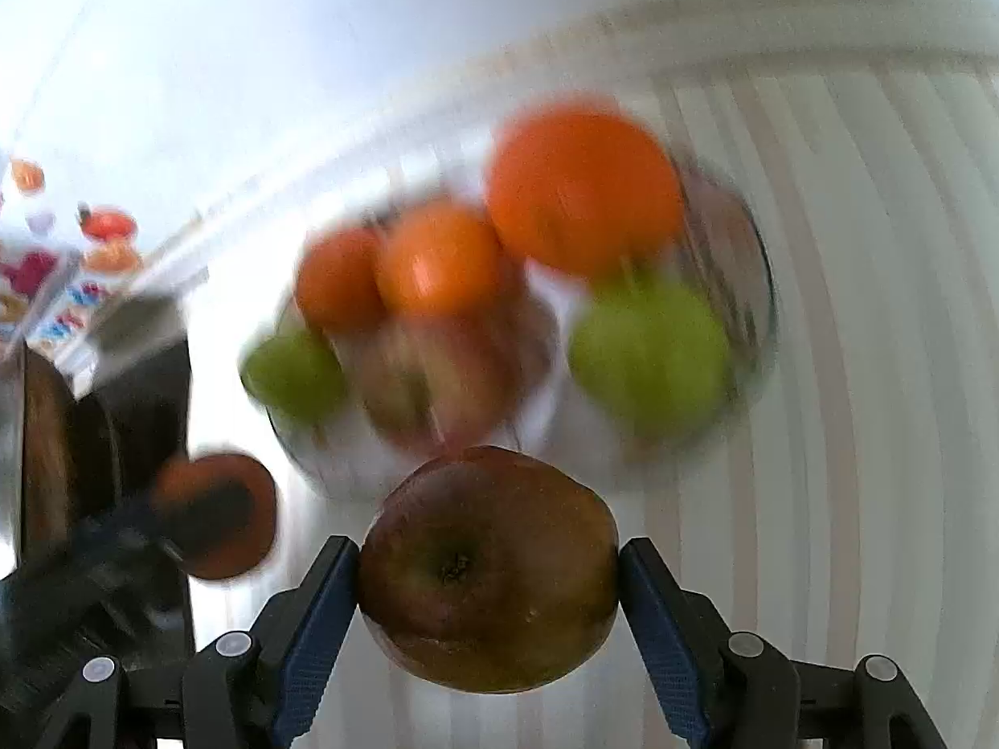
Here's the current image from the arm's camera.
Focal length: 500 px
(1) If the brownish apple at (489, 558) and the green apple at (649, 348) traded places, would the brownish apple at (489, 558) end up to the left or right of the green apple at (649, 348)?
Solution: right
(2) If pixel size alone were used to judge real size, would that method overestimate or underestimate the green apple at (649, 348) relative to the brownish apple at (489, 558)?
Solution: underestimate
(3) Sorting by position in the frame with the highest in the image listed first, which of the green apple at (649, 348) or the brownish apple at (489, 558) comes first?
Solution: the green apple
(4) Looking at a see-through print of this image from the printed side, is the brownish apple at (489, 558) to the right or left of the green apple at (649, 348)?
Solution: left
